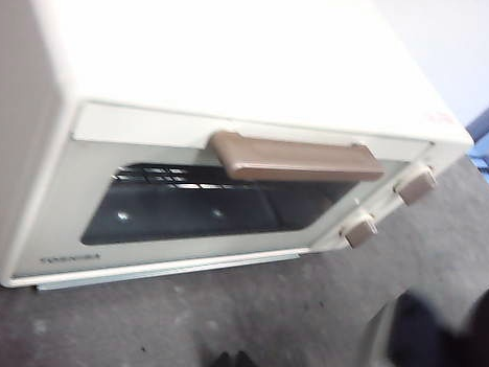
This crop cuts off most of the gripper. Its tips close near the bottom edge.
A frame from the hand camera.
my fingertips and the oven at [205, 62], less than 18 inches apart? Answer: Yes.
